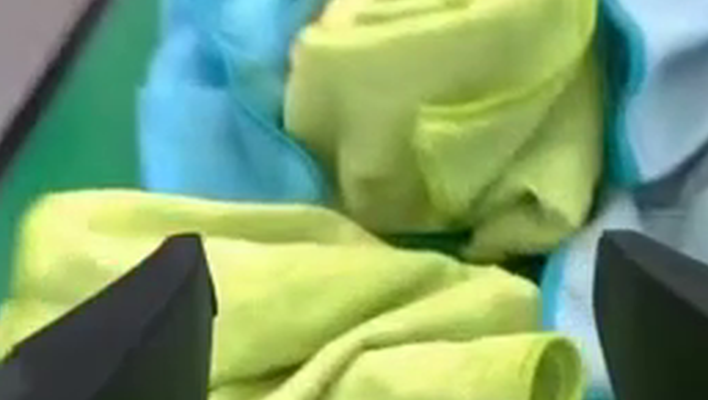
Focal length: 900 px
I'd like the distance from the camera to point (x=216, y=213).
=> ~32.2 centimetres.
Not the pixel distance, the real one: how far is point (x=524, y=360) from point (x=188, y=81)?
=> ~22.4 centimetres.
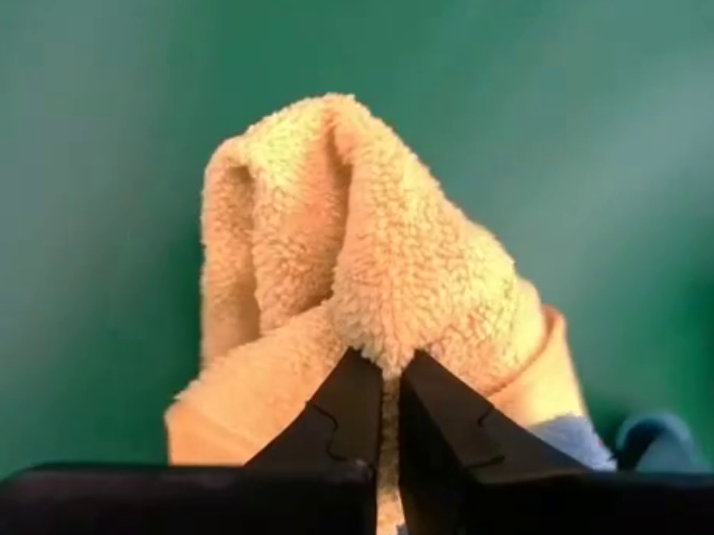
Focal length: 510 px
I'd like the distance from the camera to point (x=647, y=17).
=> ~28.7 centimetres.
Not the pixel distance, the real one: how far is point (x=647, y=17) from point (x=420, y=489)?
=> ~31.0 centimetres.
